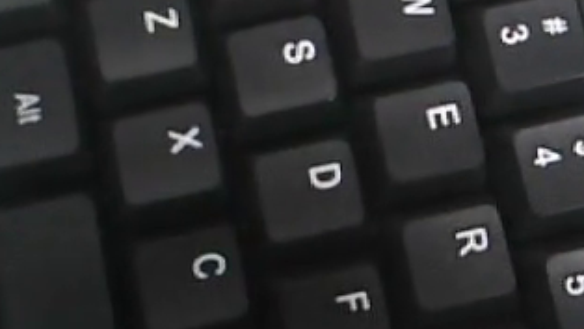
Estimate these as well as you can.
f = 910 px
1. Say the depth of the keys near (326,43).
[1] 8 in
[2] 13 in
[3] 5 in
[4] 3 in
3
